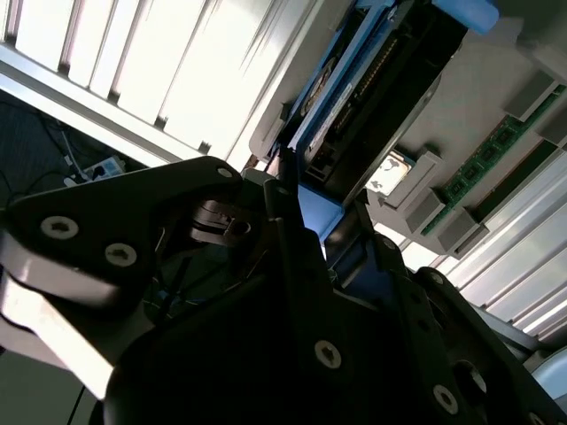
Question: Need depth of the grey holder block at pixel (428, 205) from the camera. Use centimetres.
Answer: 28.1 cm

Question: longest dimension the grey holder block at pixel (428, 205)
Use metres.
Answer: 0.034 m

